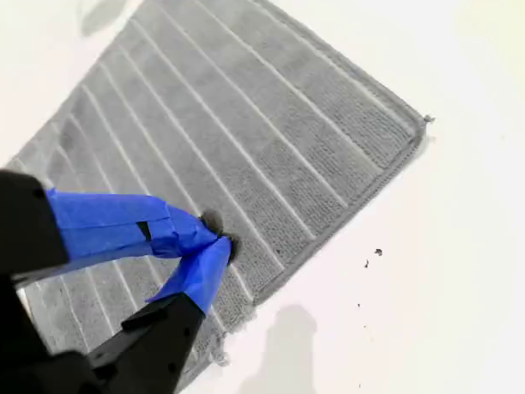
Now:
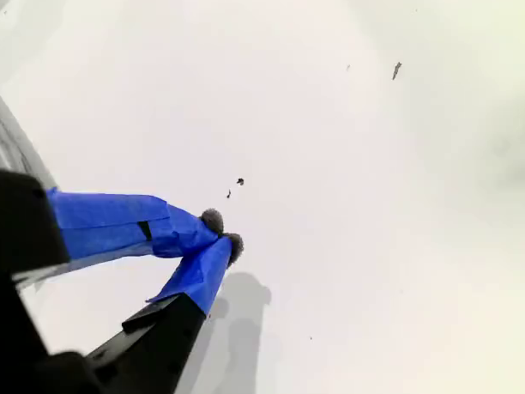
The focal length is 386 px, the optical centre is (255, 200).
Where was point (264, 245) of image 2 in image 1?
[407, 318]
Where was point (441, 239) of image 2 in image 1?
out of view
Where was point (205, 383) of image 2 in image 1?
out of view
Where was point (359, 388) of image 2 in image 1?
out of view
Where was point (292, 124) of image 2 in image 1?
[432, 187]
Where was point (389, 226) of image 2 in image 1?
out of view
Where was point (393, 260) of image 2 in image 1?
out of view
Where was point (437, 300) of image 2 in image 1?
out of view
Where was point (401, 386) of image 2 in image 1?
out of view
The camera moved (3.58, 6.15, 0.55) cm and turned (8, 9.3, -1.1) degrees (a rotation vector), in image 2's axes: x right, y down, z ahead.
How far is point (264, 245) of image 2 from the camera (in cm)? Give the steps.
Match in image 1: (407, 318)
Lens distortion: small
With the camera's turn undone = (407, 318) rotated by (-8, -9.3, 1.1) degrees = (342, 375)
Parallax in y = 375 - 245 = 130 px
Pixels from centre = 375 - 200 = 175 px
Depth = (focal length · move down - pixels from centre · move ahead) / parallax = (386 · 6.15 - 175 · 0.55) / 130 = (2373.9 - 96.25) / 130 = 2277.65 / 130 = 17.5 cm
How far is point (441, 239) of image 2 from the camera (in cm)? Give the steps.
Match in image 1: out of view, so can't triangulate
Estimated depth ≈ 15.1 cm
